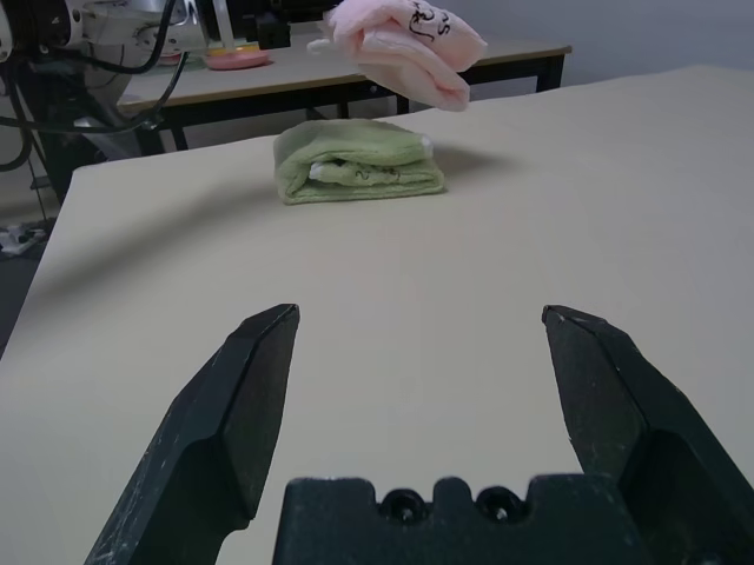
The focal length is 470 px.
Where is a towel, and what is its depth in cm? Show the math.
Pixel: (328, 159)
Opposite edges: (276, 164), (431, 154)
Span in the image = sqrt((431 - 276)**2 + (164 - 154)**2) = 155 px
True span ~ 15.6 cm
Distance from the camera = focal length * true span / span in the image = 470 * 15.6 / 155 = 47.3 cm
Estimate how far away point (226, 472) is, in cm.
8.2
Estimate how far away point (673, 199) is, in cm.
44.2
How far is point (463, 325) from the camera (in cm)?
29.5
